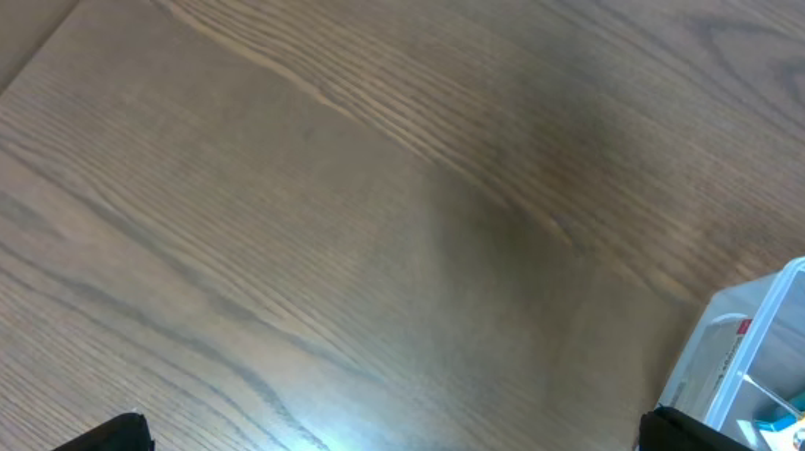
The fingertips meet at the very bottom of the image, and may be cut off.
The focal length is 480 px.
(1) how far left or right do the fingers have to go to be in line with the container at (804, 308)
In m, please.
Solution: Right 0.330 m
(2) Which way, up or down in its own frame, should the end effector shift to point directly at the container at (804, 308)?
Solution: Down
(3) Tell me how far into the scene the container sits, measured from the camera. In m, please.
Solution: Roughly 0.395 m
